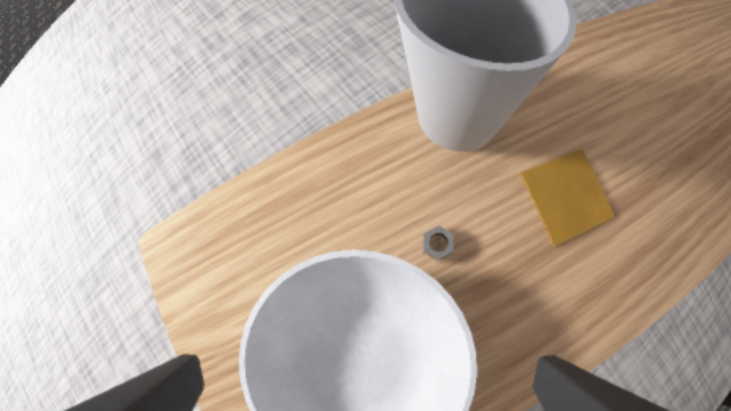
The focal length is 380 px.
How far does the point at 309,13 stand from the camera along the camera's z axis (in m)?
0.255

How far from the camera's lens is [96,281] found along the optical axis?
0.224 metres

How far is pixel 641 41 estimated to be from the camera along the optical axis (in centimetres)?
22.4

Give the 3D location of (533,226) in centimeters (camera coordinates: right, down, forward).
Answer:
(9.6, 1.1, 20.1)

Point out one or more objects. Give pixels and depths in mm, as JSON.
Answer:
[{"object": "cup", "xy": [483, 24], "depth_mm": 175}, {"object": "tile", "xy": [567, 195], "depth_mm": 200}, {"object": "bowl", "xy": [357, 365], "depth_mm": 189}, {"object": "nut", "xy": [442, 234], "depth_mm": 199}]

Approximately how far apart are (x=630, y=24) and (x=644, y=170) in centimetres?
13.1

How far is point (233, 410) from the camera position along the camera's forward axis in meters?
0.193

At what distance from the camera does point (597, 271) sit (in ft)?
0.623

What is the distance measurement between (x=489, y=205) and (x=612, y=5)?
21.7 cm

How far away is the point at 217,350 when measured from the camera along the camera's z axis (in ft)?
0.666

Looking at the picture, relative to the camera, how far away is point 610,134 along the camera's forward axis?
0.685ft

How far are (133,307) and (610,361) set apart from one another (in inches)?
12.17

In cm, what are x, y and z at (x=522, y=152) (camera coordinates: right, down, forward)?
(9.4, -3.3, 21.2)

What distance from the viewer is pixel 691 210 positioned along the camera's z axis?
0.623 ft
